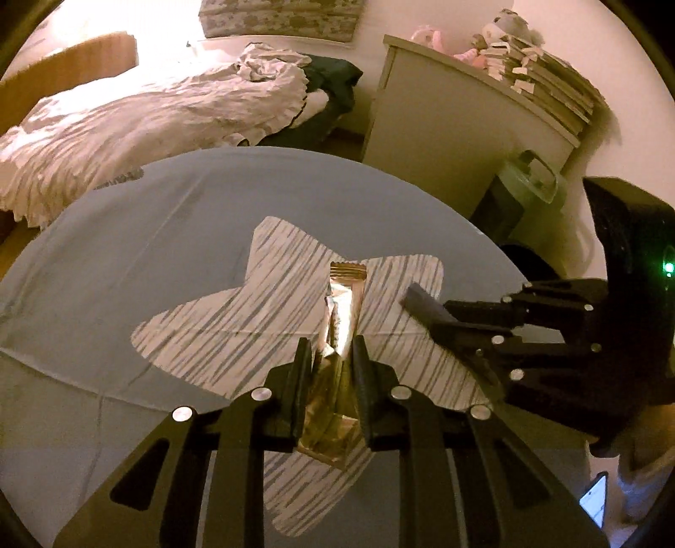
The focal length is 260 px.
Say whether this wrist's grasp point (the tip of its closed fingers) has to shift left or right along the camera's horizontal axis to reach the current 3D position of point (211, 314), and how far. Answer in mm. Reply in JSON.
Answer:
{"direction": "left", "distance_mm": 71}

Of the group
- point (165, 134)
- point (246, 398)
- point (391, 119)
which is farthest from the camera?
point (391, 119)

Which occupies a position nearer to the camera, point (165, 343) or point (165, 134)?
point (165, 343)

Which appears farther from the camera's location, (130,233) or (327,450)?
(130,233)

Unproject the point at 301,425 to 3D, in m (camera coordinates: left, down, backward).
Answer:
(0.010, 0.047, -0.075)

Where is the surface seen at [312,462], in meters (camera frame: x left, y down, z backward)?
(0.010, 0.088, -0.105)

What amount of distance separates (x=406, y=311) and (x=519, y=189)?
495mm

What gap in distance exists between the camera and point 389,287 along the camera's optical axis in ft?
0.603

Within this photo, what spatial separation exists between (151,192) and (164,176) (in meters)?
0.028

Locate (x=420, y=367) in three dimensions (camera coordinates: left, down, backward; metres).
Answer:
(-0.055, 0.053, -0.149)

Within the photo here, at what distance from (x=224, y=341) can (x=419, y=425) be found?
4.38 inches

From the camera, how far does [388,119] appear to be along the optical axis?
1.825 ft

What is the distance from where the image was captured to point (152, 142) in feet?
1.141

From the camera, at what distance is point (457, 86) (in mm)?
433

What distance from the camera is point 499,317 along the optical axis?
0.146m

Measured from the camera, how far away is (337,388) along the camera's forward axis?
0.108 m

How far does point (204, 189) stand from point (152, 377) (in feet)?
0.554

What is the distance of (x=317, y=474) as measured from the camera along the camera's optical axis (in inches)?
3.96

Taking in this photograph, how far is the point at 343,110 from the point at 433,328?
1.525 m

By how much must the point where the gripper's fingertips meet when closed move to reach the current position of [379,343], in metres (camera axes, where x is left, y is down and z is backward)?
(-0.029, 0.004, -0.025)

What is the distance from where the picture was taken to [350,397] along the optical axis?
10.6 cm

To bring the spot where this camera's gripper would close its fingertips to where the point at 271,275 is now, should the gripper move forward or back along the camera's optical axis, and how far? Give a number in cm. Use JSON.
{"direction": "forward", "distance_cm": 3.8}

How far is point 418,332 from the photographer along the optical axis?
0.165 m

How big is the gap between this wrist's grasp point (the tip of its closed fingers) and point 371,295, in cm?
5.9

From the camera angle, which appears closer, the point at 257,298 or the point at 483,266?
the point at 257,298

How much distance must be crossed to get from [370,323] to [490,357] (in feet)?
0.254

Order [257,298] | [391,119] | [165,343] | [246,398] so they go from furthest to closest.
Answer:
[391,119] > [257,298] > [165,343] > [246,398]
